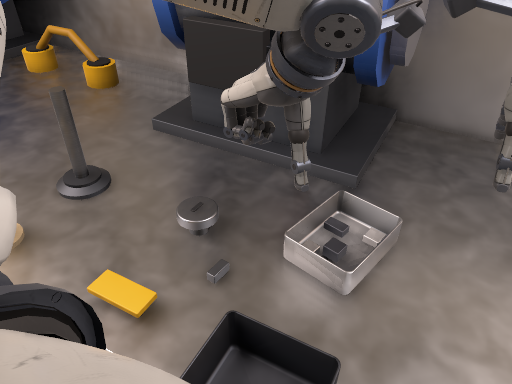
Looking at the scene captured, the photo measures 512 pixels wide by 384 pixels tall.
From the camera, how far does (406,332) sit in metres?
0.536

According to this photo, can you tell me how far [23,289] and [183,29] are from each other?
84.0cm

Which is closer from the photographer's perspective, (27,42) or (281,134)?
(281,134)

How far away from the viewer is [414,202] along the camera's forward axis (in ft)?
2.491

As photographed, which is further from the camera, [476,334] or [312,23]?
[476,334]

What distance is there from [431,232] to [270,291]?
1.004 ft

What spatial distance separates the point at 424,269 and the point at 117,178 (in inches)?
23.07

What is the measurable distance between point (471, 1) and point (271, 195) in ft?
1.642

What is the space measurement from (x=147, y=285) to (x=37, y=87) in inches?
34.30

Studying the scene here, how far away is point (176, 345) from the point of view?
0.518 metres

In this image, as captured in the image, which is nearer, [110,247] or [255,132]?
[255,132]

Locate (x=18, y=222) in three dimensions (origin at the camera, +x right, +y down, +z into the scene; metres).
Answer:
(-0.411, 0.053, 0.705)

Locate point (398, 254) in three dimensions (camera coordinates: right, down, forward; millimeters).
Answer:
(228, 100, 651)

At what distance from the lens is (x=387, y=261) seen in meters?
0.638

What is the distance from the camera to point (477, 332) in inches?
21.13

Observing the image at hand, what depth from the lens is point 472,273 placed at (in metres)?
0.619

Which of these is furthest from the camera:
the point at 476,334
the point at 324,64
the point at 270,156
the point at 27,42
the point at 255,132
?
the point at 27,42

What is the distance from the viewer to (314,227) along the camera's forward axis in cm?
68.6

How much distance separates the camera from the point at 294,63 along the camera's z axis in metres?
0.331

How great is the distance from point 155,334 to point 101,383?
0.485 m

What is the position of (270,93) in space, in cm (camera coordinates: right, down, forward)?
(1.3, -9.0, 37.2)

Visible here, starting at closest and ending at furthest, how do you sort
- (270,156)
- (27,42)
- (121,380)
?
(121,380) < (270,156) < (27,42)

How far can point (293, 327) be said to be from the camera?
540 mm
